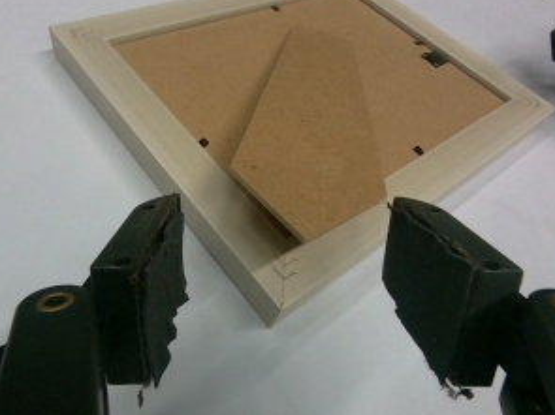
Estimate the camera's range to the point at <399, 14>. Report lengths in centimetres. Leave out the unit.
31.7
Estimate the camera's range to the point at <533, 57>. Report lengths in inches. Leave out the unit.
14.5
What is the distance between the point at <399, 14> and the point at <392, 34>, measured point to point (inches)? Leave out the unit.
1.1
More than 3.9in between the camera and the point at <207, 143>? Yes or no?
Yes
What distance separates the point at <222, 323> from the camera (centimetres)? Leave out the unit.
16.1
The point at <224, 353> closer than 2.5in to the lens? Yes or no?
No
